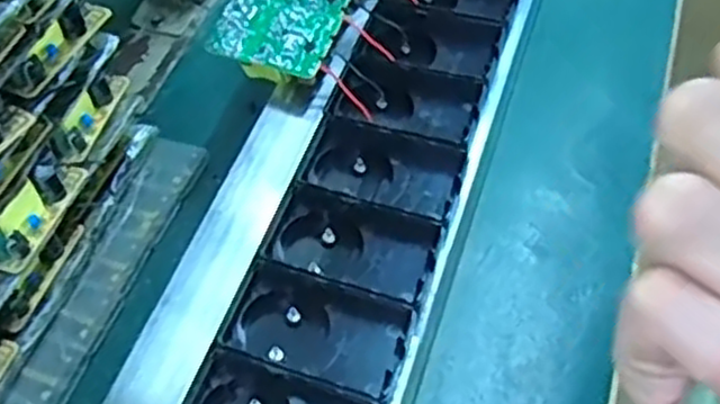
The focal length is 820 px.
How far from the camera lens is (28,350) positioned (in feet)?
1.253

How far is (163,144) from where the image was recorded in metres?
0.461

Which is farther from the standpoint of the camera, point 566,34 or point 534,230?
point 566,34

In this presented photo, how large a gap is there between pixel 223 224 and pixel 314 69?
0.090 meters

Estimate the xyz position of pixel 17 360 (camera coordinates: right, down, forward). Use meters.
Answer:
(-0.161, 0.075, 0.377)

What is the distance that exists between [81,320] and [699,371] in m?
0.306

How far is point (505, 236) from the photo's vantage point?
0.441 m

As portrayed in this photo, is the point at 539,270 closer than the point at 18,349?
No

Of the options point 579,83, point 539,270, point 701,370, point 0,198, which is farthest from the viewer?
point 579,83

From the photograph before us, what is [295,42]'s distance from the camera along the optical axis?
0.404m

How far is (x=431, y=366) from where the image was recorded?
398 millimetres

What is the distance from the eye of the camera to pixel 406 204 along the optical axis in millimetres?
378

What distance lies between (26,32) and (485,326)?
10.02 inches

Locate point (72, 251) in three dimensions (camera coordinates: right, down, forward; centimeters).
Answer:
(-14.6, 2.5, 40.8)

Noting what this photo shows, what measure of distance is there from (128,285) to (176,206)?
0.176 feet

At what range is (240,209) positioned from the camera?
1.205ft

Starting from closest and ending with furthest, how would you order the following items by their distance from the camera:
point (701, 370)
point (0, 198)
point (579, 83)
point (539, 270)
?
point (701, 370), point (0, 198), point (539, 270), point (579, 83)

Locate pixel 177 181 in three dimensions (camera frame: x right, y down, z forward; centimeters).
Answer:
(-10.1, -1.1, 44.9)

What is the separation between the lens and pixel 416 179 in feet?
1.255

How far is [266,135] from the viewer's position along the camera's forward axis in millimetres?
395

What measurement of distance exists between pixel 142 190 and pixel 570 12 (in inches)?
12.06

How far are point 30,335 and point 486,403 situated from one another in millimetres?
218
